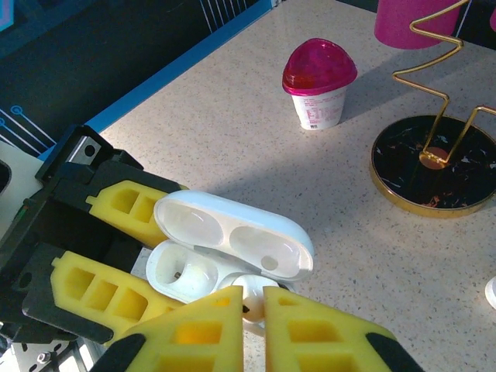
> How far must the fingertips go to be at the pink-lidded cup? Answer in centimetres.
35.7
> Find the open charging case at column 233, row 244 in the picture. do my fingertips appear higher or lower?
lower
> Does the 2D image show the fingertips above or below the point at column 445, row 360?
above
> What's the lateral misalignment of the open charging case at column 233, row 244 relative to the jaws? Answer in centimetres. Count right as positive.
-0.7
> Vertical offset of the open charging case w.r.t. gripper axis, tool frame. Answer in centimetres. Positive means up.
0.8
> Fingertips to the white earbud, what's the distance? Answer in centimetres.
0.5
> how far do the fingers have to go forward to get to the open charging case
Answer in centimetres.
1.8
